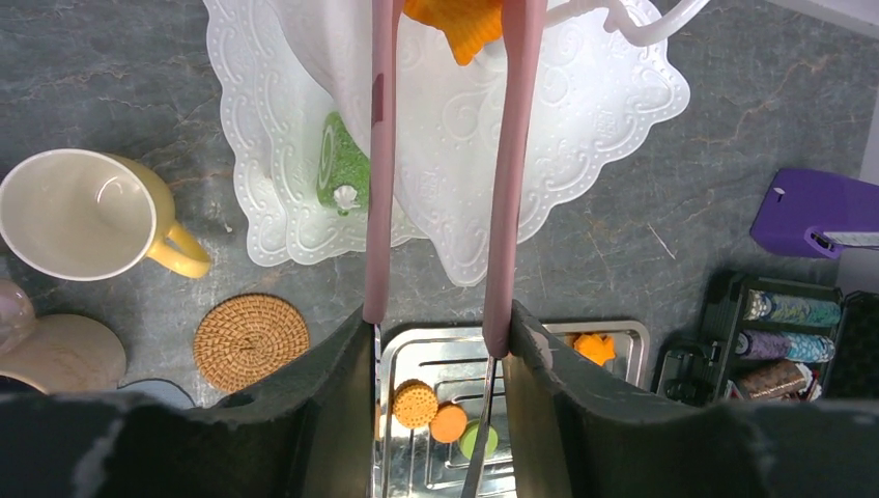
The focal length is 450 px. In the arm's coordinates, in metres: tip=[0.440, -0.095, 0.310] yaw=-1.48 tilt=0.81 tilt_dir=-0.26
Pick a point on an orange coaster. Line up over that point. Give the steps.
Orange coaster: at (450, 420)
Where the gripper would land: (340, 232)
Gap right in the picture ≈ 0.113 m
Gap up in the picture ≈ -0.214 m
Picture right, in the arm's axes = (cos(yaw), sin(yaw)) = (cos(-1.48), sin(-1.48)) = (0.091, -0.996)
Picture up, in the arm's axes = (-sin(yaw), cos(yaw)) = (0.996, 0.091)
Move = gap right · picture right + gap up · picture up = 0.113 · (0.091, -0.996) + (-0.214) · (0.996, 0.091) = (-0.203, -0.132) m
Target = tip + move = (0.440, -0.095) + (-0.203, -0.132) = (0.237, -0.227) m
Length of the move = √((-0.203)² + (-0.132)²) = 0.242 m
Already lined up (within 0.02 m)? 0.242 ≥ 0.02, so no
